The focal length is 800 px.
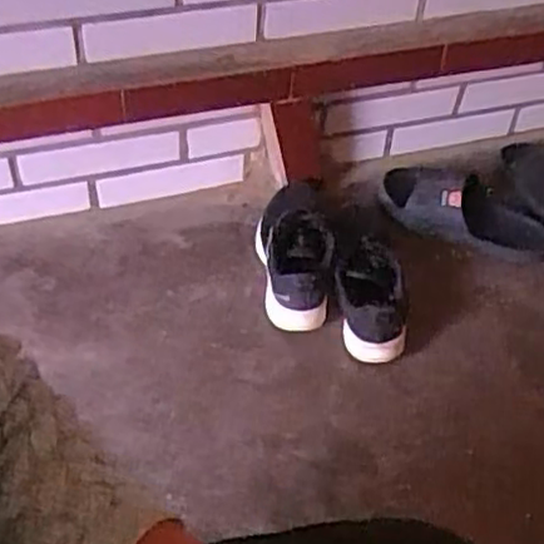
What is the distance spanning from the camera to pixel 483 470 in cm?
98.7

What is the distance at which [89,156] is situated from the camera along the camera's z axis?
3.722 feet

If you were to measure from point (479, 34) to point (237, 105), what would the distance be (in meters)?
0.39

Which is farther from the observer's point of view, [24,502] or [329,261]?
[329,261]

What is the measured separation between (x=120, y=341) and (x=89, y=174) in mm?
252

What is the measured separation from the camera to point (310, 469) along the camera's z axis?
1.00 m

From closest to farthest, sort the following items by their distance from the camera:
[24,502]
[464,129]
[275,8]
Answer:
[24,502], [275,8], [464,129]

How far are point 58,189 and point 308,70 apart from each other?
16.00 inches

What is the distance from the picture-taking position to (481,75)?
127.3cm

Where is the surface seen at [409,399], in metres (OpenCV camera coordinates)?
(0.183, 0.169, 1.066)

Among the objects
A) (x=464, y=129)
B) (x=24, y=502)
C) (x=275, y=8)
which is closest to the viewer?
(x=24, y=502)

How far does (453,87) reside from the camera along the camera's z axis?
1.26m

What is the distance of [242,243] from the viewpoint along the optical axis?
1177 millimetres

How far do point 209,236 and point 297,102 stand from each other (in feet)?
0.77

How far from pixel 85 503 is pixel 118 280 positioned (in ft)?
2.68

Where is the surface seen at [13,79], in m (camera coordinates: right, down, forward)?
(-0.327, -0.243, 1.004)

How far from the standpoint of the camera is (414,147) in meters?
1.36

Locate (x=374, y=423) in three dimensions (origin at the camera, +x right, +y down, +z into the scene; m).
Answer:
(0.132, 0.195, 1.037)

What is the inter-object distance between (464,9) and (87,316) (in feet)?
2.40

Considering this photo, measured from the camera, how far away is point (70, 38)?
0.99 metres

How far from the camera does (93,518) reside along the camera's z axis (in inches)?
14.07

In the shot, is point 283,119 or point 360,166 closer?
point 283,119
